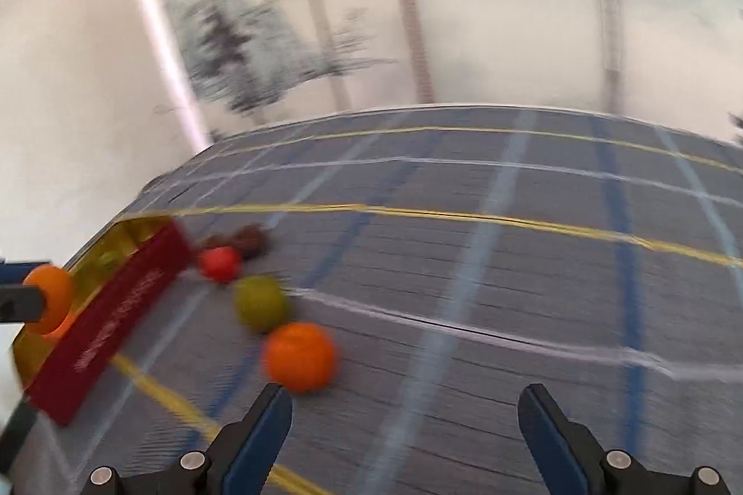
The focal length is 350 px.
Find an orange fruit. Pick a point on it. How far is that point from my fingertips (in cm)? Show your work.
Where the fingertips would meet: pixel (406, 391), depth ≈ 12.9 cm
Orange fruit: pixel (299, 353), depth ≈ 16.3 cm
Ahead = object depth - fingertip depth = 16.3 - 12.9 = 3.4 cm
Right of the fingertips ≈ -5.1 cm
Down from the fingertips ≈ -0.8 cm
Distance = sqrt(ahead^2 + right^2 + down^2) = sqrt(3.4^2 + (-5.1)^2 + (-0.8)^2) = 6.2 cm
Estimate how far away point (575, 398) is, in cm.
14.4
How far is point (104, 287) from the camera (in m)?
0.218
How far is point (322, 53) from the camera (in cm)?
104.5
